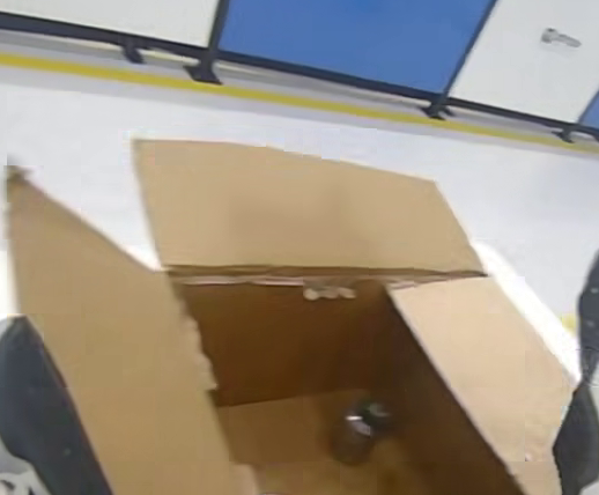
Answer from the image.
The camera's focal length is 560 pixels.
Q1. From where this photo was taken, how far away is the surface at (331, 125), in meters?
A1. Approximately 2.68 meters.

Q2. From where this photo was taken, how far away is the surface at (21, 485), in meters?
A2. Approximately 0.07 meters.

Q3. From where this photo was taken, how far away is the surface at (570, 207), in meters?
A3. Approximately 2.94 meters.

Q4. From where this photo was taken, how far away is the surface at (409, 371), in meters?
A4. Approximately 0.43 meters.

Q5. From where this photo was taken, how far away is the surface at (575, 147), in meters?
A5. Approximately 3.80 meters.

Q6. From where this photo was taken, how far away is the surface at (325, 51), in meters?
A6. Approximately 2.78 meters.

